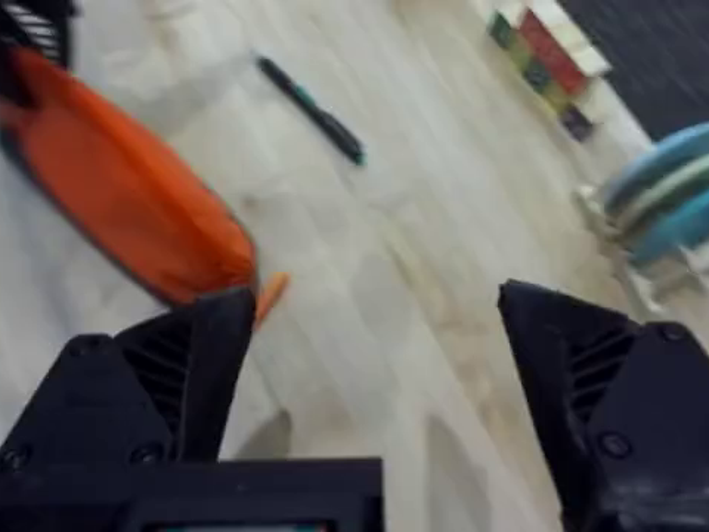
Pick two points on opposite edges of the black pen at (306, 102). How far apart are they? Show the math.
Real span ≈ 13.3 cm
Edges: (260, 56), (363, 159)
Apparent span = √((363 − 260)² + (159 − 56)²) = 146 px
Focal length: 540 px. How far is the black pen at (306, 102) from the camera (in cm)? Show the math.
Depth = focal length × real span ÷ apparent span = 540 × 13.3 ÷ 146 = 49.2 cm
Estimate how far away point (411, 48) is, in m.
0.539
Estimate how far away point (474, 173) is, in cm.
49.8
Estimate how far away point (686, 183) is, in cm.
40.9
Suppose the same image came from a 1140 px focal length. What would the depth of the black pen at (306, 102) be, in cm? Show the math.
Depth = focal length × real span ÷ apparent span = 1140 × 13.3 ÷ 146 = 103.8 cm
